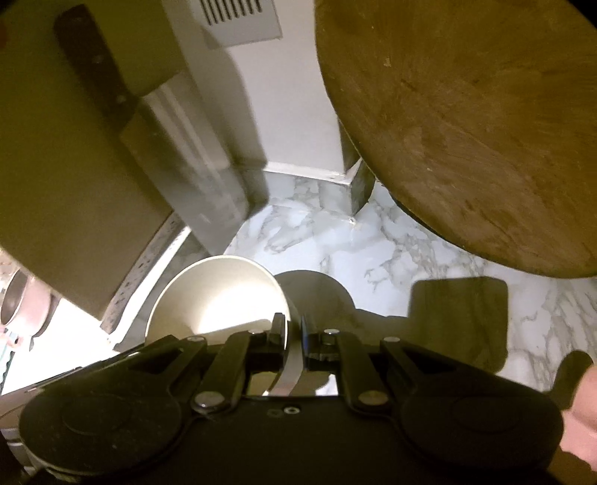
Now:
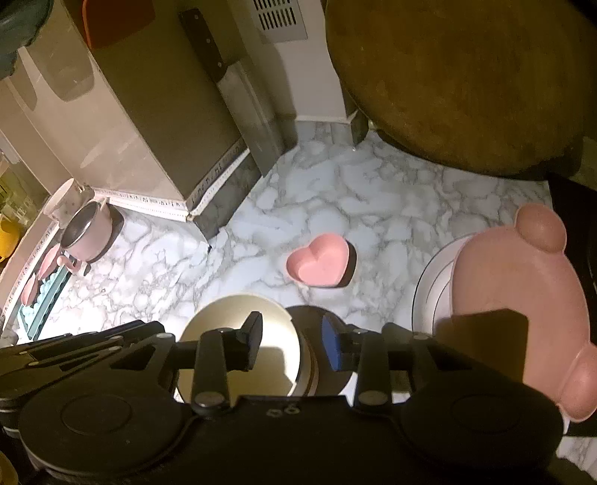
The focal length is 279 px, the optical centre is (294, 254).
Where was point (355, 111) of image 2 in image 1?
[356, 162]
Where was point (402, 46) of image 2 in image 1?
[470, 68]
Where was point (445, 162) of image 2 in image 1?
[485, 254]
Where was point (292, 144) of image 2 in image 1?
[262, 202]
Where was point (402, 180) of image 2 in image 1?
[423, 288]
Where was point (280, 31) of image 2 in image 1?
[236, 26]
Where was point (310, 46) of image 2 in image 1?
[287, 52]
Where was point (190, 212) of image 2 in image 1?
[109, 335]
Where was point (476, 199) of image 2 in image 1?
[523, 321]
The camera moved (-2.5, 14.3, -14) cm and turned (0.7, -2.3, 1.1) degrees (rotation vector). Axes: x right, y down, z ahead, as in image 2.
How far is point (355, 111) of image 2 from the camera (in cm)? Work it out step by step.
Match in image 1: (356, 162)
Lens distortion: too large to triangulate
Depth by eye ≈ 41.7 cm
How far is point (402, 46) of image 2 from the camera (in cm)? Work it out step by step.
Match in image 1: (470, 68)
Lens distortion: too large to triangulate
Depth by eye ≈ 24.7 cm
